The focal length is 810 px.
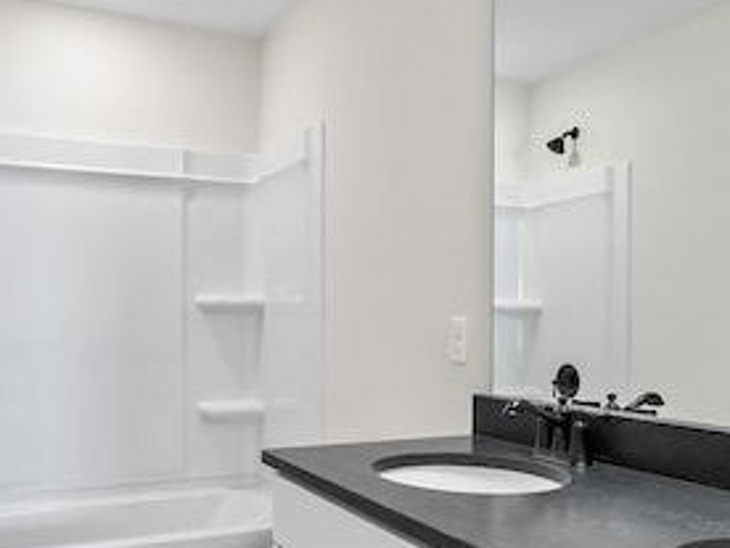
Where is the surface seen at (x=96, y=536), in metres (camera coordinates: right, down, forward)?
(-1.09, 1.07, 3.25)

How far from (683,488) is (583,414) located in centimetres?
35

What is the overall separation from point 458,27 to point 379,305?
852mm

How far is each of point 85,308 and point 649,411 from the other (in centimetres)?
258

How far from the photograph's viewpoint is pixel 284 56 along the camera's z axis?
347 cm

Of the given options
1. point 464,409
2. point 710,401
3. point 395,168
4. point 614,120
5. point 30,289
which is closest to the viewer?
point 710,401

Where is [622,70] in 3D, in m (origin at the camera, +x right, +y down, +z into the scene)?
(0.54, -0.42, 1.70)

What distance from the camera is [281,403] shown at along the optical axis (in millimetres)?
3343

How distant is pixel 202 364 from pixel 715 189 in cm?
261

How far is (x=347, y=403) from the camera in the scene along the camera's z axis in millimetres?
2736

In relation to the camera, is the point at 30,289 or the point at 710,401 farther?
the point at 30,289

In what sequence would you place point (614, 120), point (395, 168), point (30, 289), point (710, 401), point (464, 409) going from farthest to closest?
point (30, 289)
point (395, 168)
point (464, 409)
point (614, 120)
point (710, 401)

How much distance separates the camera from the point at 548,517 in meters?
1.12

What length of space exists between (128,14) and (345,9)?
1122 millimetres

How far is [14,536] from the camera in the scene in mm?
3109

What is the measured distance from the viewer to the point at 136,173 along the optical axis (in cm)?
351

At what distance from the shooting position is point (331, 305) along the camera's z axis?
2.90 m

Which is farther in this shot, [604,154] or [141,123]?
[141,123]

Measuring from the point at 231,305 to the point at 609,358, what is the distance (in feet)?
7.29

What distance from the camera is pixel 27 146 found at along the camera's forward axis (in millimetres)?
3316

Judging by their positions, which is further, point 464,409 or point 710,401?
point 464,409

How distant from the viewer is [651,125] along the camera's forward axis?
162 centimetres

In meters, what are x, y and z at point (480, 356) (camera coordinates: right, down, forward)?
(0.30, 0.22, 2.08)
